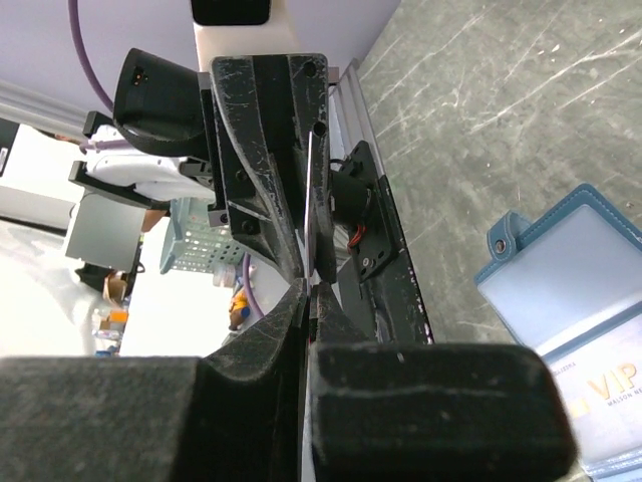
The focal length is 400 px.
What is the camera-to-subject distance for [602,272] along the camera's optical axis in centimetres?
22.2

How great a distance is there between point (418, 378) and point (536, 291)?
0.830 feet

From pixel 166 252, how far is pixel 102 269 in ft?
7.675

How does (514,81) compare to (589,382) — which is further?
(514,81)

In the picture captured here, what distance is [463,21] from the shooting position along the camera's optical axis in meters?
0.425

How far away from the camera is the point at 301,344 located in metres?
0.087

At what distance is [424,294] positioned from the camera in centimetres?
37.7

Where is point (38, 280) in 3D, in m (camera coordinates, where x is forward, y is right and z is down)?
(2.707, -2.013, 0.294)

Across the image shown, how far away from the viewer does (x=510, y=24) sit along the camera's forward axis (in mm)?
364

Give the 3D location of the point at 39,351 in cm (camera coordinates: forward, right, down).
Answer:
(246.0, -182.3, 71.7)

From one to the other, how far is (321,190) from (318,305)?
0.290 feet

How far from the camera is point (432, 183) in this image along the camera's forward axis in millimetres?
408

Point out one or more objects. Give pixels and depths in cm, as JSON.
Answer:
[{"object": "card marked VIP", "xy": [612, 386], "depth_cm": 21.2}]

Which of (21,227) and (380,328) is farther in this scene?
(21,227)

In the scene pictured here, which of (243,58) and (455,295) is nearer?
(243,58)

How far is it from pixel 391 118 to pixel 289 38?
311 mm

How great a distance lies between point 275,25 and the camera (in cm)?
21.6

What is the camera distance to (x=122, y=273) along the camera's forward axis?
2.810 meters
